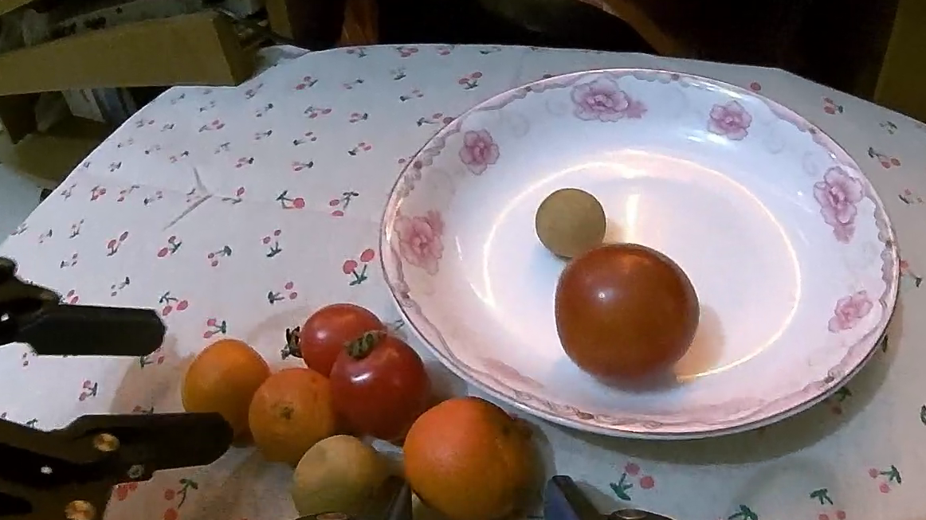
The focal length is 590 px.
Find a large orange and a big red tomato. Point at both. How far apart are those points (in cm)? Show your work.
Large orange: at (471, 461), depth ≈ 15.0 cm
Big red tomato: at (626, 312), depth ≈ 16.1 cm
Gap across the image ≈ 5.8 cm
Depth gap = 16.1 − 15.0 = 1.1 cm
Straight-line distance = √(gap across the image² + depth gap²) = √(5.8² + 1.1²) = 5.9 cm
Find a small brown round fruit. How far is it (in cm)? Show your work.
Pixel: (570, 224)
Edges: (539, 239), (601, 205)
Size in the image = √((601 − 539)² + (239 − 205)²) = 71 px
Physical size ≈ 2.5 cm
Depth = focal length × physical size ÷ size in the image = 590 × 2.5 ÷ 71 = 20.8 cm
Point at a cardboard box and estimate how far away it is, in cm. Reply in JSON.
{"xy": [102, 62], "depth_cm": 40.9}
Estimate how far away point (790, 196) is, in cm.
21.0
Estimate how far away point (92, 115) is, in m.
0.677
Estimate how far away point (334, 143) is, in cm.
29.8
